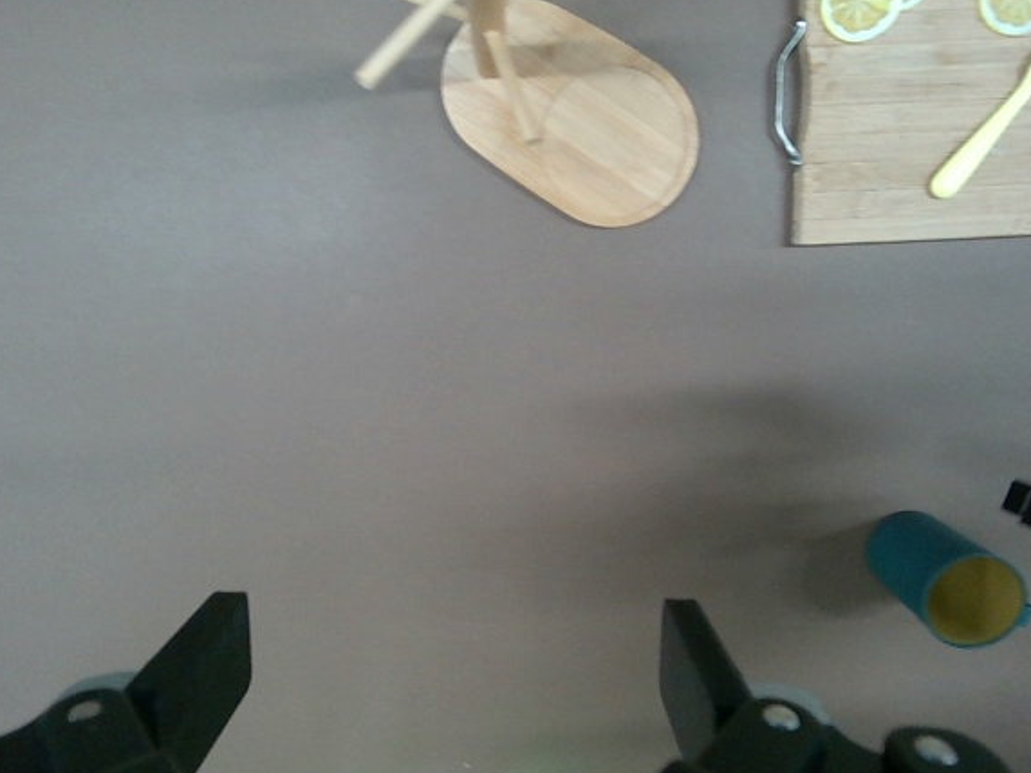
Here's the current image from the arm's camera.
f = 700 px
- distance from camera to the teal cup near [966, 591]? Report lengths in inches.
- I'd estimate 23.6 in.
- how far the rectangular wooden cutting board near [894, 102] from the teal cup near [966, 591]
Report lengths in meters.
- Straight line: 0.418 m.
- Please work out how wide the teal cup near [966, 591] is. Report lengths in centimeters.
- Close to 7.4 cm.
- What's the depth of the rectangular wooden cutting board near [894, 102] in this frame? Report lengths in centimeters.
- Looks like 55.6 cm.
